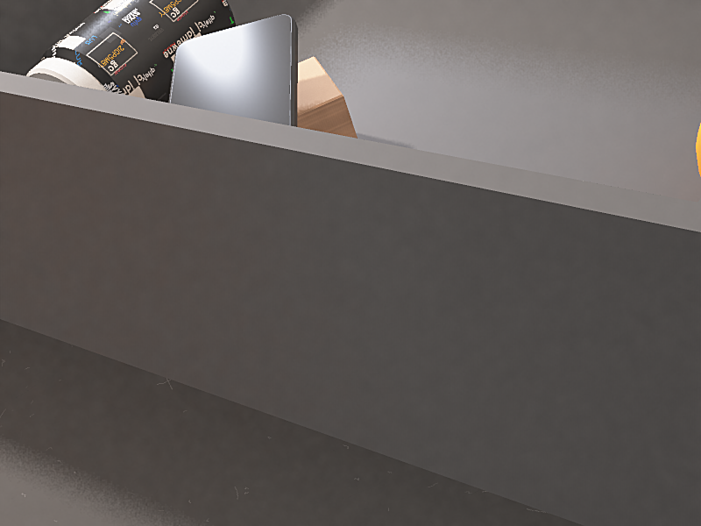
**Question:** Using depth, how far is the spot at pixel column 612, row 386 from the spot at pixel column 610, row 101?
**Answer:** 314 mm

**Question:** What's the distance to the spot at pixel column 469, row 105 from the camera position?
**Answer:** 796 mm

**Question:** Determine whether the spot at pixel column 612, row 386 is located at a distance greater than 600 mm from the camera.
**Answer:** no

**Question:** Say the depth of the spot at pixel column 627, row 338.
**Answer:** 459 mm

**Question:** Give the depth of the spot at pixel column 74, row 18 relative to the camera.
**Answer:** 954 mm

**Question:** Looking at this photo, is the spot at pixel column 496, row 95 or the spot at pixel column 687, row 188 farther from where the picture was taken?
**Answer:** the spot at pixel column 496, row 95

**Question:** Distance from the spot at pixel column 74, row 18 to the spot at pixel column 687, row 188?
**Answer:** 462 mm

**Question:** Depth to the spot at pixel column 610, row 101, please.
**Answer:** 761 mm

